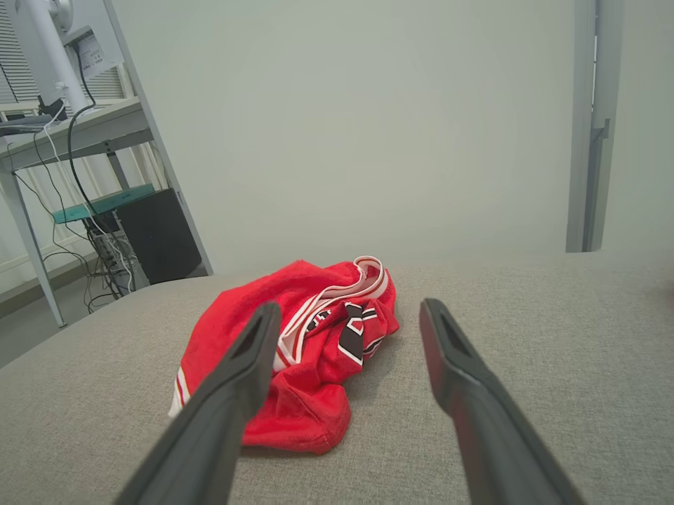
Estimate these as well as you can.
Along the viewing direction, how far away is point (548, 410)? Give it in inches. Round it. Leave out the unit.
=> 9
What's the distance from my viewpoint to point (583, 186)? Give it in inches. Round it. Leave out the unit.
=> 27
What's the camera depth reading for point (537, 313)? Give it in inches. Round it. Leave out the unit.
=> 13
Which has the larger distance to the camera, point (163, 132) or point (314, 129)?
=> point (163, 132)
What depth would a depth sensor at the camera report for point (465, 219)? Give it in inches. Round it. Leave out the unit.
=> 31
Does the gap between the lens and point (406, 351) exceed 30 inches? Answer yes or no.
=> no
Work out how far point (583, 186) is from point (537, 313). Give it in inches. Round it. Leave out the unit.
=> 19
Checking: how far is point (548, 410) from point (465, 219)? Give it in inches. Round it. Leave out the unit.
=> 23
